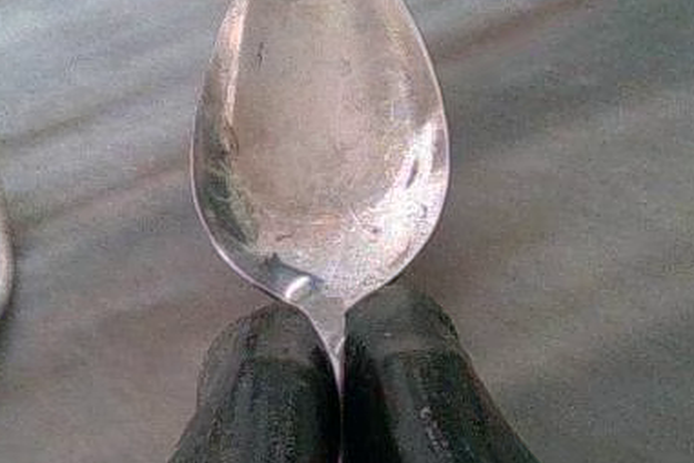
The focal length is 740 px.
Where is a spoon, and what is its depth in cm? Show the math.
Location: (319, 126)
Endpoints: (202, 88), (438, 218)
Apparent span = √((438 − 202)² + (218 − 88)²) = 269 px
Actual span ≈ 4.3 cm
Distance = focal length × actual span ÷ apparent span = 740 × 4.3 ÷ 269 = 11.8 cm
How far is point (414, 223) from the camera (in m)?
0.114
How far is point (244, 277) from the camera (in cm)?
12.2
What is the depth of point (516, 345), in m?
0.104
